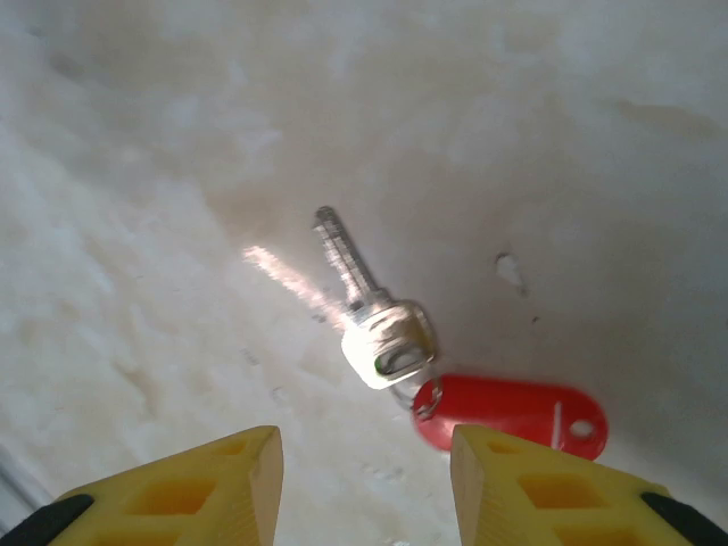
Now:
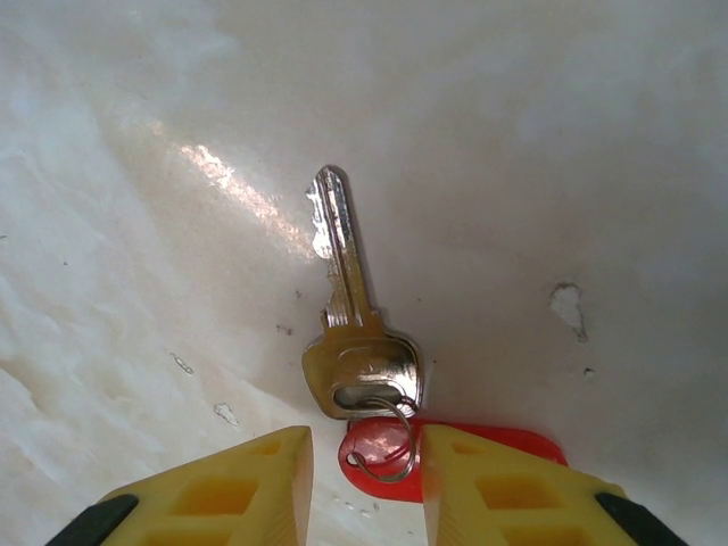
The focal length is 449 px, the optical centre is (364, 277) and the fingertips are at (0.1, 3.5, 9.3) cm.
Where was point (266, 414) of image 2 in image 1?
[310, 393]
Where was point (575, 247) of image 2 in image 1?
[503, 226]
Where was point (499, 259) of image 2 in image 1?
[455, 242]
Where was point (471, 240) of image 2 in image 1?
[433, 232]
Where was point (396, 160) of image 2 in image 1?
[379, 188]
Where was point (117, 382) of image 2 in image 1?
[205, 380]
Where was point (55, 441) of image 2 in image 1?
[157, 440]
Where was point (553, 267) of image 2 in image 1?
[491, 243]
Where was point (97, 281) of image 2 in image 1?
[195, 300]
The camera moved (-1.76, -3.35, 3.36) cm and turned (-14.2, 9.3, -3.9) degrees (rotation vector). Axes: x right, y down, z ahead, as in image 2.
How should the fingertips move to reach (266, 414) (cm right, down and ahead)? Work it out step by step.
In image 1: (310, 393)
Lens distortion: small
Corrected for the turn = (310, 393) rotated by (14.2, -9.3, 3.9) degrees = (232, 275)
Parallax in y = 275 − 414 = -139 px
Pixels from centre = 275 − 277 = -2 px
Depth = (focal length × move down − pixels from centre × move ahead) / parallax = (449 × (-3.35) − (-2) × 3.36) / (-139) = (-1504.15 − (-6.72)) / (-139) = -1497.43 / (-139) = 10.8 cm
Right of the camera = (x − centre x) × depth / focal length = (266 − 364) × 10.8 / 449 = -2.4 cm
Down from the camera = (y − centre y) × depth / focal length = (414 − 277) × 10.8 / 449 = 3.3 cm
From the fingertips = (right, down, depth) − fingertips = (-2.4, 3.3, 10.8) − (0.1, 3.5, 9.3) = (-2.5, -0.2, 1.5) cm
Between the fingers? maybe
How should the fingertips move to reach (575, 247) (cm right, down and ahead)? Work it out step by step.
In image 1: (503, 226)
Lens distortion: small
Corrected for the turn = (503, 226) rotated by (14.2, -9.3, 3.9) degrees = (439, 119)
Parallax in x = 439 − 575 = -136 px
Pixels from centre = 439 − 364 = 75 px
Depth = (focal length × move right − pixels from centre × move ahead) / parallax = (449 × (-1.76) − 75 × 3.36) / (-136) = (-790.24 − 252) / (-136) = -1042.24 / (-136) = 7.7 cm
Right of the camera = (x − centre x) × depth / focal length = (575 − 364) × 7.7 / 449 = 3.6 cm
Down from the camera = (y − centre y) × depth / focal length = (247 − 277) × 7.7 / 449 = -0.5 cm
From the fingertips = (right, down, depth) − fingertips = (3.6, -0.5, 7.7) − (0.1, 3.5, 9.3) = (3.5, -4.0, -1.6) cm
Between the fingers? no
